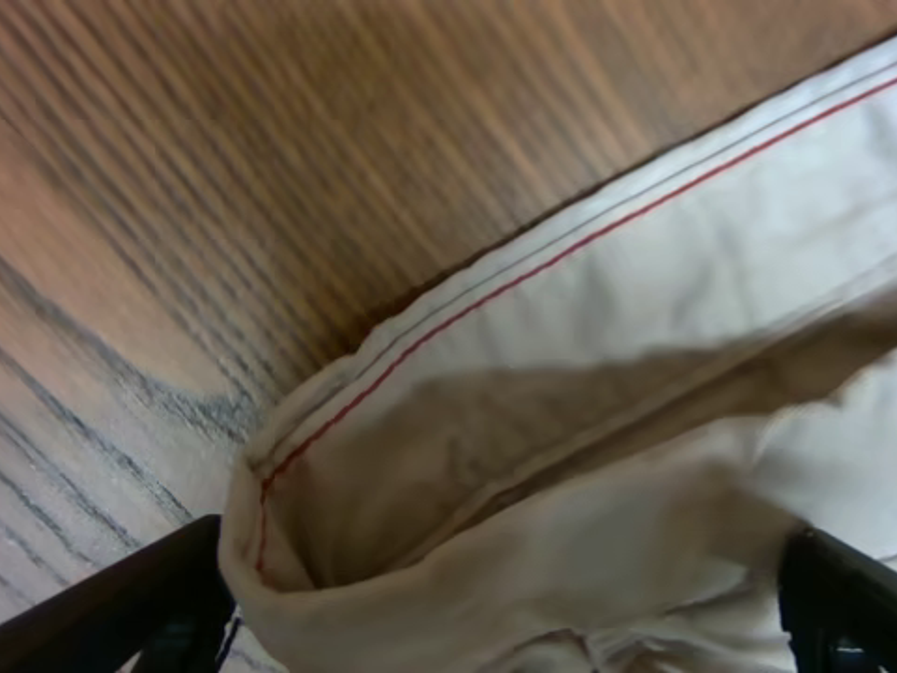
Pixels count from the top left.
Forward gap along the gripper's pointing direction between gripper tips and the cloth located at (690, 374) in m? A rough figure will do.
0.03 meters
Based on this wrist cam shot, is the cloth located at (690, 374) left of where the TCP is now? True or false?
false
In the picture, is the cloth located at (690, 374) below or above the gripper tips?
above
